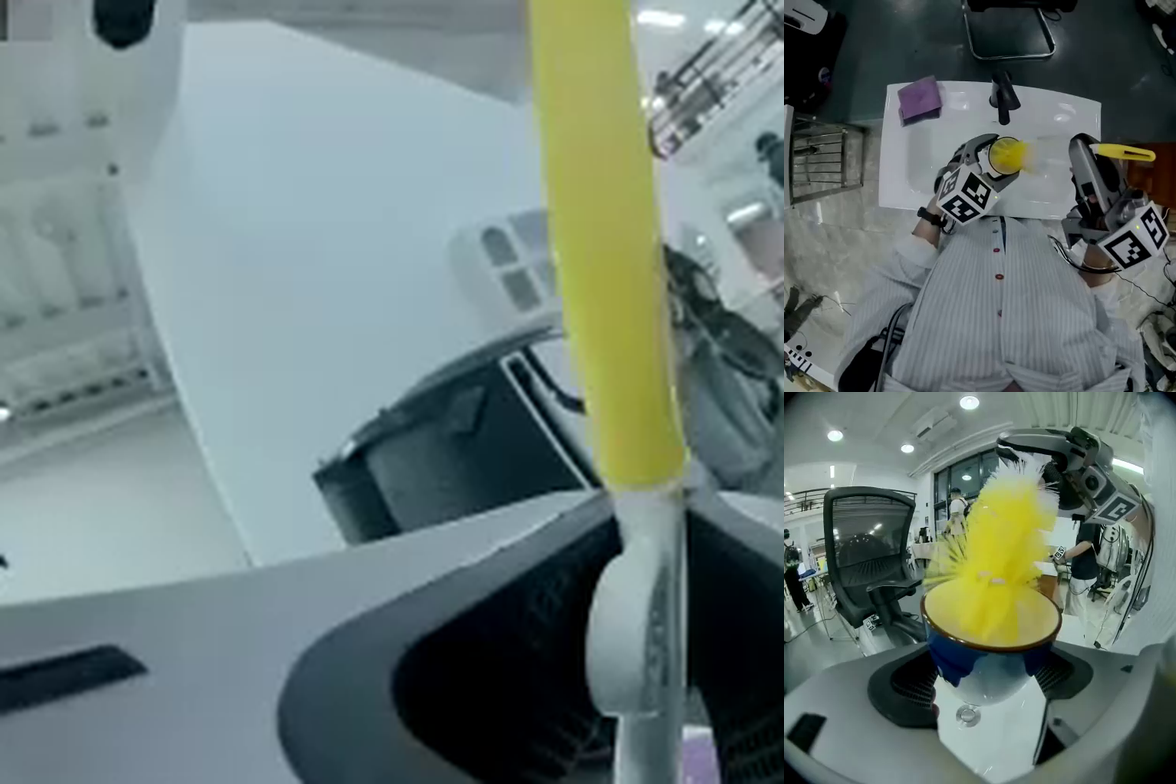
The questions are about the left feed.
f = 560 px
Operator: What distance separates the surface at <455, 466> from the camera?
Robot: 5 feet
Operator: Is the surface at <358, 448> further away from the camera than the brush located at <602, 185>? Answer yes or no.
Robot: Yes
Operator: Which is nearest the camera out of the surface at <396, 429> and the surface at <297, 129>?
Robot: The surface at <396, 429>
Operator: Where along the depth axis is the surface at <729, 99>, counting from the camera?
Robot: 15 feet
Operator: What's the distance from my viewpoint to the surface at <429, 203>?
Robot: 10 feet
